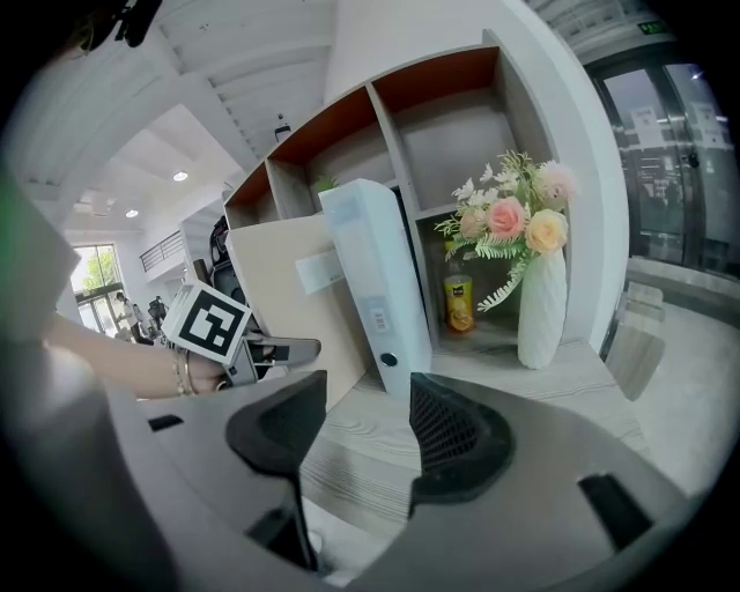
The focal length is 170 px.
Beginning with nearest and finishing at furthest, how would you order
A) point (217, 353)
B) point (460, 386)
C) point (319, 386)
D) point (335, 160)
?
point (460, 386) < point (319, 386) < point (217, 353) < point (335, 160)

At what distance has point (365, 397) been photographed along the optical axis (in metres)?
0.281

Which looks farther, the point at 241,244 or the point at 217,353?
the point at 241,244

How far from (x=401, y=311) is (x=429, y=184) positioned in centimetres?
30.4

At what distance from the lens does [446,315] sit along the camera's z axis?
15.56 inches

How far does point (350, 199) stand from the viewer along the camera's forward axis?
0.179 meters

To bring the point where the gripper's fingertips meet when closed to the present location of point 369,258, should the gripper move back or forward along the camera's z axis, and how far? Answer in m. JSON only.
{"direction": "forward", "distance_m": 0.090}

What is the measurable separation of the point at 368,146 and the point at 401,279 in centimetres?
37.6

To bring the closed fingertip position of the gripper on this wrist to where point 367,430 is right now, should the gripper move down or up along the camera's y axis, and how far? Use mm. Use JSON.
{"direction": "down", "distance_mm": 157}

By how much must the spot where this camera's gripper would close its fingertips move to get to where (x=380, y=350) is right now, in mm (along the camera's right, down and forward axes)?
(23, 34, 133)

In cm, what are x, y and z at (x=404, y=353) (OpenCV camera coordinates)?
(4.7, 8.7, 22.7)

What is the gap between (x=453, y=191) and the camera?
328 mm

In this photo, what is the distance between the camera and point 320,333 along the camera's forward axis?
264 millimetres

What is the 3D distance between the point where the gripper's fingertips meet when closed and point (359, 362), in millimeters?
241

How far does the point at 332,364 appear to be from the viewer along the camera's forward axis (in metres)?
0.278

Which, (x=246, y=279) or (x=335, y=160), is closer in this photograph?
(x=246, y=279)

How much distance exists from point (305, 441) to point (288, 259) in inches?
8.39

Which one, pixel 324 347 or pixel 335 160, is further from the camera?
pixel 335 160

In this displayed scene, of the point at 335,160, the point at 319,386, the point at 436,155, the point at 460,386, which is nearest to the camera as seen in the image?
the point at 460,386

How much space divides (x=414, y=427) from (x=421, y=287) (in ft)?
0.845

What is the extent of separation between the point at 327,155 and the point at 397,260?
42.1 cm

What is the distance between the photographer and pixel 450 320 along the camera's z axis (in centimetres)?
37.8

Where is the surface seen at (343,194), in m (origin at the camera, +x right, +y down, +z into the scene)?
(-0.029, -0.106, 0.180)

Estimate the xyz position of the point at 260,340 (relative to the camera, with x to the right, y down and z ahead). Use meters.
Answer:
(-0.124, 0.058, 0.175)

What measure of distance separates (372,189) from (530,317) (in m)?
0.280

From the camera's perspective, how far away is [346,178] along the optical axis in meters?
0.424

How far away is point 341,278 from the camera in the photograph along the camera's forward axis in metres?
0.298
